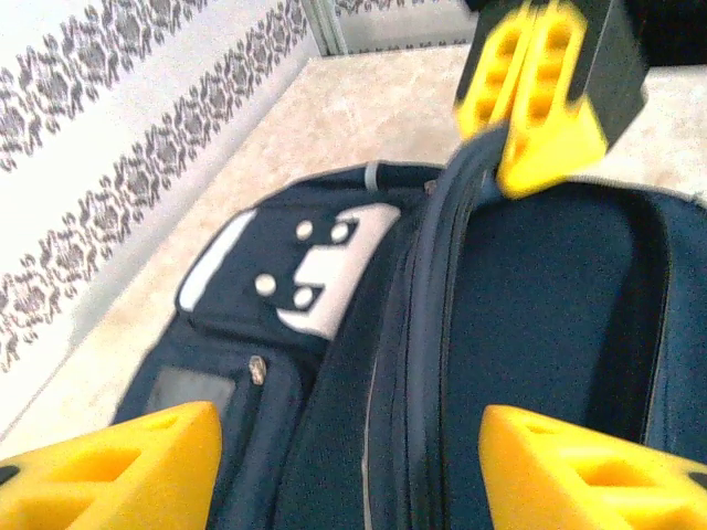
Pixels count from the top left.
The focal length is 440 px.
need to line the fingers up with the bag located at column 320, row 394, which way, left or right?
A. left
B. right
A
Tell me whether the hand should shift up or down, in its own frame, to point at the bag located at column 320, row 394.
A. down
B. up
A
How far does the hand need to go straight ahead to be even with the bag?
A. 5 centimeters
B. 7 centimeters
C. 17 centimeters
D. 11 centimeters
D
